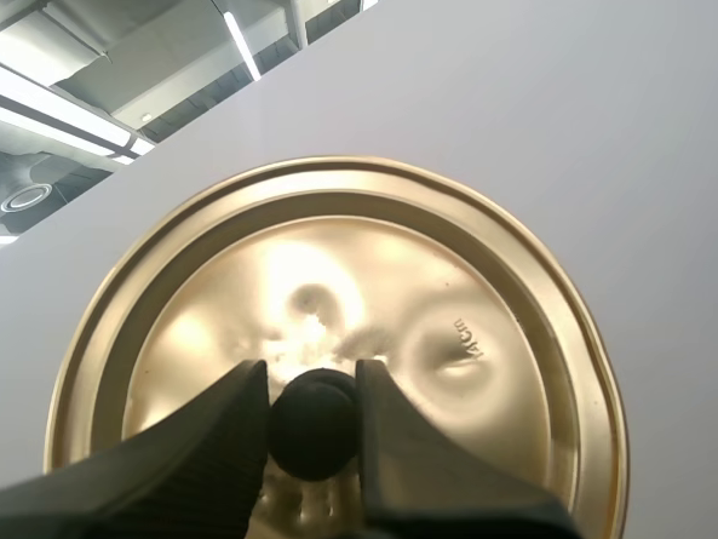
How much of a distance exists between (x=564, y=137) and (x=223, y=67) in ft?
5.379

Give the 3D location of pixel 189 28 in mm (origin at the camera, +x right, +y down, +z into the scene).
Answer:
(-559, -796, 1529)

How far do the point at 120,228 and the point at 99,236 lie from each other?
16mm

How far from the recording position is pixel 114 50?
148.3 centimetres

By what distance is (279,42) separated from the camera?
1716 millimetres

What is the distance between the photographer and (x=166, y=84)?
5.538 ft

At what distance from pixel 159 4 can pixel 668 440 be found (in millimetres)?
1645

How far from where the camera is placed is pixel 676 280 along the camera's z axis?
323mm

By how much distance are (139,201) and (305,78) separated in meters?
0.158

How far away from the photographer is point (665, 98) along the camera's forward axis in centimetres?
35.0

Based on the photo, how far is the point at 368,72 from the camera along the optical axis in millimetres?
365

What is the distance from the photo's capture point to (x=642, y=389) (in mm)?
308

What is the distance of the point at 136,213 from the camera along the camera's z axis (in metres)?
0.348

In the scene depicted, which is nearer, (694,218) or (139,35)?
(694,218)

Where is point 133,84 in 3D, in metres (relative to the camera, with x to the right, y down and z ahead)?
(-0.792, -0.652, 1.636)

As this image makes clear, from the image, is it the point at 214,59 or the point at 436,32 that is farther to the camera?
the point at 214,59

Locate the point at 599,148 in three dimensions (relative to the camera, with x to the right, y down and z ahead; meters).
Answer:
(0.180, -0.090, 0.345)

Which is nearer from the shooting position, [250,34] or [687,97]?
[687,97]

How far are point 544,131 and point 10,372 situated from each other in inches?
17.09

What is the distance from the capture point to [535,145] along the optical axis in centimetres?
34.8

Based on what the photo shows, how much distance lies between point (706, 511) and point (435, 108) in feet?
1.054
